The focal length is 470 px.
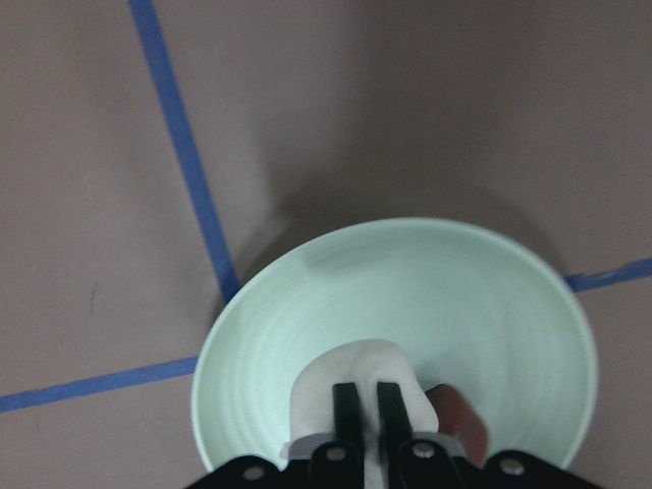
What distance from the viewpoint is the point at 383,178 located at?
8.77 inches

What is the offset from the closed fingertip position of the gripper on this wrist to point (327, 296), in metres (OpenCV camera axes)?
(-0.013, -0.032, 0.075)

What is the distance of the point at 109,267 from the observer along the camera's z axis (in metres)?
0.236

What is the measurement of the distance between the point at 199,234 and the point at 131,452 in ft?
0.462

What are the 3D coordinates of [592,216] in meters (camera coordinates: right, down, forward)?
(0.128, -0.015, 0.230)

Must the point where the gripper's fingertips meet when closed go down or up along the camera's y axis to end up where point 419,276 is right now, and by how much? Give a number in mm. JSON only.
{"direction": "up", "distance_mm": 43}

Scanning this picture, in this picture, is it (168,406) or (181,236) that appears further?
(168,406)

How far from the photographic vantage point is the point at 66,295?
0.240 metres

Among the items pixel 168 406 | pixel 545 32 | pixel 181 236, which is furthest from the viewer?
pixel 168 406

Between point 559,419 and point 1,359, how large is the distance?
11.67 inches

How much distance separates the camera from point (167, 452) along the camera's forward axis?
0.273 meters

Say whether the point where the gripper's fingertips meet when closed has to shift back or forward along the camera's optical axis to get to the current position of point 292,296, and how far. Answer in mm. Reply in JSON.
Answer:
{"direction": "forward", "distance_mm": 71}

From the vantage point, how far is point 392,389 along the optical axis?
151mm

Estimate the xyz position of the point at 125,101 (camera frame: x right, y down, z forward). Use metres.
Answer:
(-0.090, -0.065, 0.210)

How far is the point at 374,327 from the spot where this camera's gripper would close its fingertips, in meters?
0.084

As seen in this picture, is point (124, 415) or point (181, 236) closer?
point (181, 236)

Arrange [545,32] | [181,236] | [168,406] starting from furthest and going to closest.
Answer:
1. [168,406]
2. [181,236]
3. [545,32]

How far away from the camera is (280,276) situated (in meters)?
0.218

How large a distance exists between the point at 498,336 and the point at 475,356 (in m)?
0.016

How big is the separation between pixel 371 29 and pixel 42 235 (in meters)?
0.182

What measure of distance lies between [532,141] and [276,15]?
0.127 m

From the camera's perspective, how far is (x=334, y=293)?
235mm

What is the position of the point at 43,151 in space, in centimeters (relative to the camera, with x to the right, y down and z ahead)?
(-13.1, -4.4, 21.7)

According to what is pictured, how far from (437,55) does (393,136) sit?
38 mm

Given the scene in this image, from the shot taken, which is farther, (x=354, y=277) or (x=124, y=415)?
(x=124, y=415)

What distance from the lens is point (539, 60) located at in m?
0.206

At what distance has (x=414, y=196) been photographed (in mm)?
226
